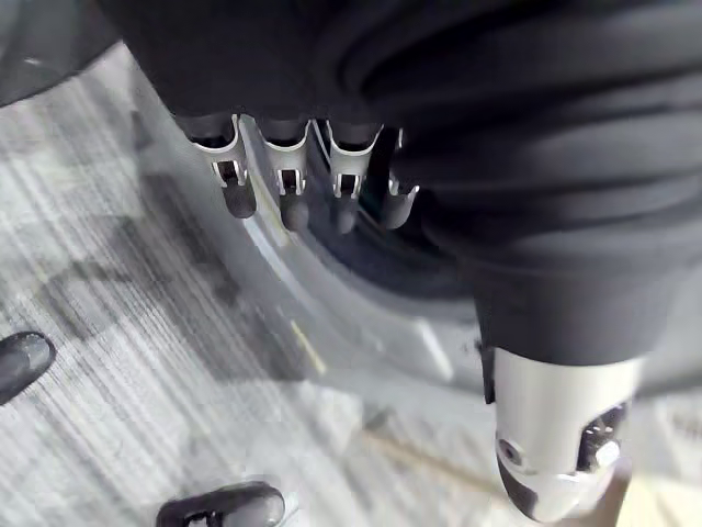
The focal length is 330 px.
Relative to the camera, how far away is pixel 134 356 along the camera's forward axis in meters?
0.496

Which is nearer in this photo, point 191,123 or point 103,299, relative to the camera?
point 191,123

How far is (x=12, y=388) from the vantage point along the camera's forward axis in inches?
15.63

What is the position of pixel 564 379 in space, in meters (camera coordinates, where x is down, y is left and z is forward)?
(0.024, -0.047, 0.076)

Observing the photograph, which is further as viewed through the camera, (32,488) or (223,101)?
(32,488)

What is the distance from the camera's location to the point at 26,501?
1.387ft

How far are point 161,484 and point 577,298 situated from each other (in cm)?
63.1

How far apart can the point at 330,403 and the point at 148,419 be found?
295 millimetres

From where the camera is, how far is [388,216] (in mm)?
168

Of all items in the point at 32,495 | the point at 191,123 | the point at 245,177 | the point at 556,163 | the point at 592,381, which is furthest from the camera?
the point at 32,495

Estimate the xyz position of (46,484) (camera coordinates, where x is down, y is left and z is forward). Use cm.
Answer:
(28.3, 42.0, 43.4)

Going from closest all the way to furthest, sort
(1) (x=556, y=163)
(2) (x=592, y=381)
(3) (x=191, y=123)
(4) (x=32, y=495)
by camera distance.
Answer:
(1) (x=556, y=163), (2) (x=592, y=381), (3) (x=191, y=123), (4) (x=32, y=495)

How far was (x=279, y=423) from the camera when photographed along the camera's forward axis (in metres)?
0.582

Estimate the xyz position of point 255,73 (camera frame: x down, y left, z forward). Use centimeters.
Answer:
(-4.4, 2.3, 7.2)

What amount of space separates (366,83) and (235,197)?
10.5 centimetres

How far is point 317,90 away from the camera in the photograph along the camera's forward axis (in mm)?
71

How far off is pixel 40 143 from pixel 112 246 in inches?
6.68

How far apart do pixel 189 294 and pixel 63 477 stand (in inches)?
11.38

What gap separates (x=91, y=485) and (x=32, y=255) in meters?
0.330

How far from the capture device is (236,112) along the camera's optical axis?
0.292 feet

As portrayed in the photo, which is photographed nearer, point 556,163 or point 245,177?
point 556,163

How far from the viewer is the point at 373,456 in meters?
0.665

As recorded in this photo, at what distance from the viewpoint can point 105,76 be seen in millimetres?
510
